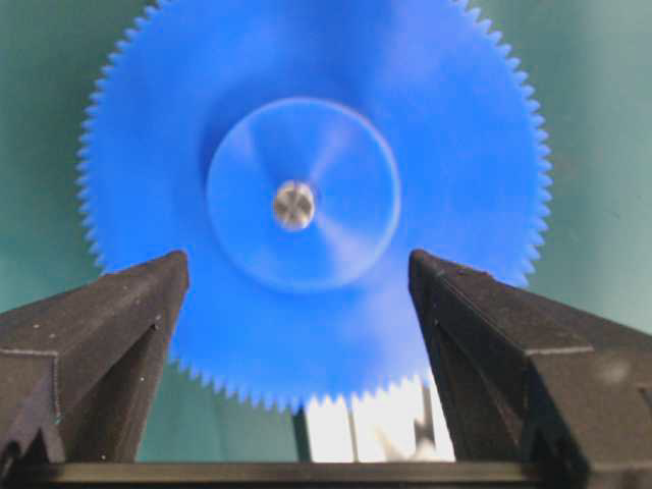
Check which of pixel (199, 185) and pixel (567, 187) is farther from the camera.

pixel (567, 187)

depth from camera for pixel (327, 350)
Give it in cm.

21.8

Could you estimate how far pixel (151, 266) is from the camera, in cm?

14.4

Of pixel (176, 50) and pixel (73, 232), which one is farther from the camera?

pixel (73, 232)

what depth is pixel (153, 320) at
Give it in cm.

13.8

Distance, pixel (199, 185) to pixel (567, 187), in cm?

14.2

